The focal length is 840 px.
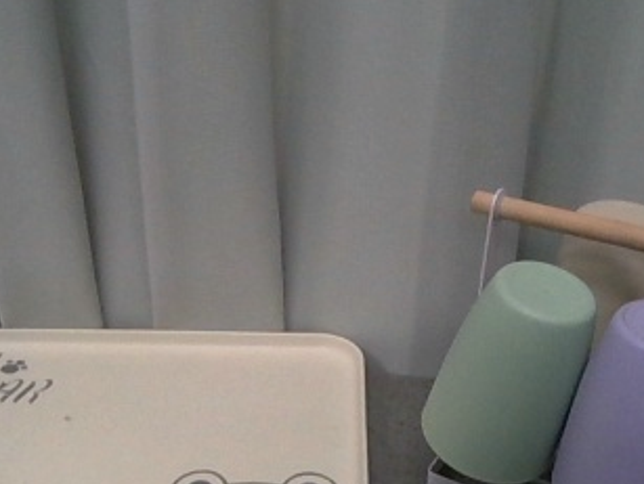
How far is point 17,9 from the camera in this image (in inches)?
21.38

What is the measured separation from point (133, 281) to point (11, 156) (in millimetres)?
134

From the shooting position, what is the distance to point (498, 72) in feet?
1.804

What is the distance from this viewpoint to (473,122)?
21.95 inches

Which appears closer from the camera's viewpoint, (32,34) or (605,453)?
(605,453)

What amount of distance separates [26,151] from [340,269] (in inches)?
9.37

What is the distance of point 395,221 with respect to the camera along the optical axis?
591 millimetres

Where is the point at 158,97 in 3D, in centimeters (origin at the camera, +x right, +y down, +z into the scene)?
(-10.7, -9.4, 56.0)

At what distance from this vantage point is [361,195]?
1.938ft

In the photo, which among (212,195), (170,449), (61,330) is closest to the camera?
(170,449)

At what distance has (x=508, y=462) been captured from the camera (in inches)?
17.33

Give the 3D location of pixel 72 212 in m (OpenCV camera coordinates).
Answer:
(-0.185, -0.021, 0.622)

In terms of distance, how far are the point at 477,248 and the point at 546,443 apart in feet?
0.597

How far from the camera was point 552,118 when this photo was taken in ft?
1.949

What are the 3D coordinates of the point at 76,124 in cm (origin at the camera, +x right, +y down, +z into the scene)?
(-17.6, -8.3, 60.8)

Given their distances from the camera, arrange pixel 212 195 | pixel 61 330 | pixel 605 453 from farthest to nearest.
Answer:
pixel 61 330 → pixel 212 195 → pixel 605 453

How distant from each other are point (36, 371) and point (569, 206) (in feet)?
1.367

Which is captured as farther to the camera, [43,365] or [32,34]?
[43,365]

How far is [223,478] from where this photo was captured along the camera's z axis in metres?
0.521

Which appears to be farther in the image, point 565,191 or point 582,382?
point 565,191

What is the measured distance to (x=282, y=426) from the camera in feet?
1.878

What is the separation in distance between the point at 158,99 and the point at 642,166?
1.063 ft

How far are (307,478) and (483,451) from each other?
13.1 cm
